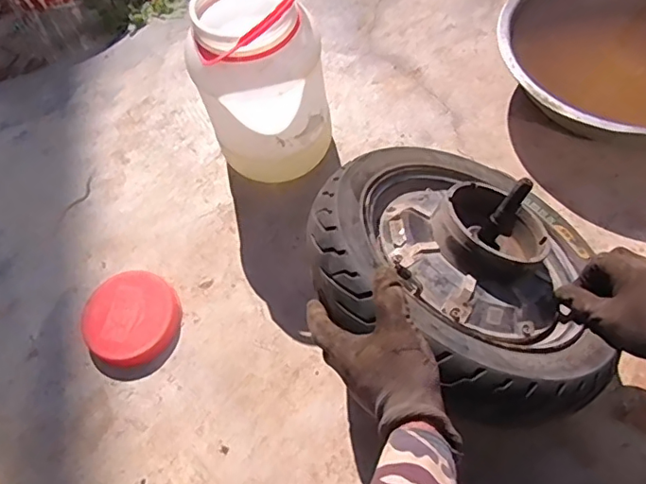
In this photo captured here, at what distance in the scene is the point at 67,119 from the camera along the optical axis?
952 mm

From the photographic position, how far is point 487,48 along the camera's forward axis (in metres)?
0.951

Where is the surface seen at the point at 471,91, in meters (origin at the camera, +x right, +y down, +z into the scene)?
(0.248, -0.252, 0.904)

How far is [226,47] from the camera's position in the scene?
2.060 feet

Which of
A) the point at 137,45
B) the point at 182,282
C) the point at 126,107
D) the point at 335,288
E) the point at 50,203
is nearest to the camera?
the point at 335,288

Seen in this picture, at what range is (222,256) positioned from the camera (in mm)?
793

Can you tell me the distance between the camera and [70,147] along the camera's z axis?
0.914 metres

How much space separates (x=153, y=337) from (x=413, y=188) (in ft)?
1.299

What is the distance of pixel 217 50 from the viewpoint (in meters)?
0.636

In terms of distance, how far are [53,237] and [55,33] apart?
0.546 m

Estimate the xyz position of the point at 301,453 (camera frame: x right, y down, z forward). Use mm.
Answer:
(-26, 256, 654)

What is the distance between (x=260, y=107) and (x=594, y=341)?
1.521 ft

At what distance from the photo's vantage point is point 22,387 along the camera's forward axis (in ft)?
2.369

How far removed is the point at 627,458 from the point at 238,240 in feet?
1.855

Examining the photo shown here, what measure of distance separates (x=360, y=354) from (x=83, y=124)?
0.723m

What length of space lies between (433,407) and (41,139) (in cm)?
81.7

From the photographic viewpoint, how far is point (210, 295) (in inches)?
30.19

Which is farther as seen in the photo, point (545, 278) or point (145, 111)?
point (145, 111)

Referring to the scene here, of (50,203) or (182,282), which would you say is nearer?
(182,282)

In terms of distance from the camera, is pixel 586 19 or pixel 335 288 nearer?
pixel 335 288

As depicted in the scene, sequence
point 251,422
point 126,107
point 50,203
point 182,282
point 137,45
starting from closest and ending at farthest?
point 251,422
point 182,282
point 50,203
point 126,107
point 137,45

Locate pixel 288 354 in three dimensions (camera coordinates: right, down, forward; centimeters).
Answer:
(-4.6, 15.0, 71.5)

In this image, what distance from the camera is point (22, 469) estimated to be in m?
0.676
